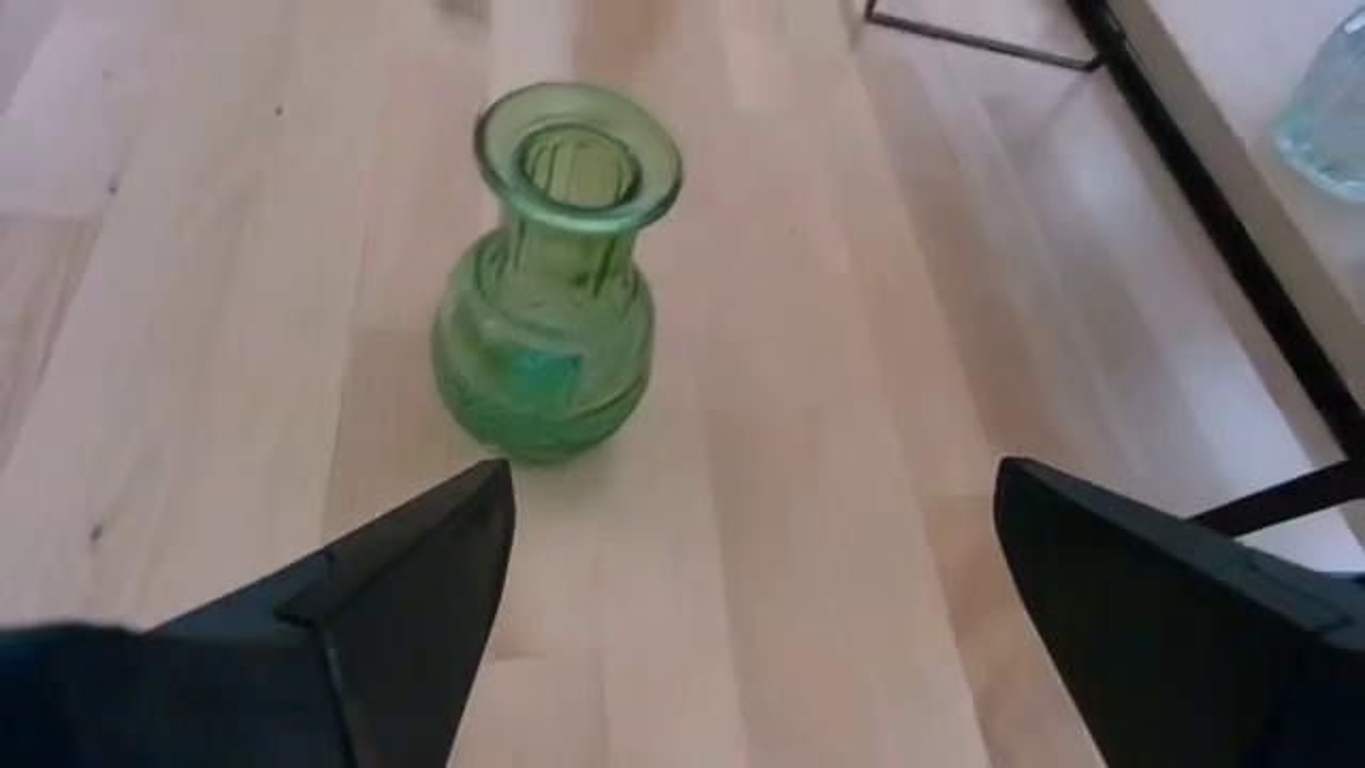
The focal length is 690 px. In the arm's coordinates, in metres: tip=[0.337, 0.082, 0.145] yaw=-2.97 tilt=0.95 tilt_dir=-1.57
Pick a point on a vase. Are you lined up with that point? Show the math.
Vase: pixel (551, 299)
Going straight down, the gripper lands at: (610, 671)
Offset right in the picture ≈ -0.035 m
Offset up in the picture ≈ 0.079 m
Picture right, in the arm's axes = (cos(yaw), sin(yaw)) = (cos(-2.97), sin(-2.97)) = (-0.985, -0.171)
Picture up, in the arm's axes = (-sin(yaw), cos(yaw)) = (0.171, -0.985)
Move = offset right × picture right + offset up × picture up = -0.035 × (-0.985, -0.171) + 0.079 × (0.171, -0.985) = (0.048, -0.072) m
New position = tip + move = (0.337, 0.082) + (0.048, -0.072) = (0.385, 0.010) m
Length of the move = √(0.048² + (-0.072)²) = 0.087 m
Lined up (within 0.02 m)? 0.087 ≥ 0.02, so no
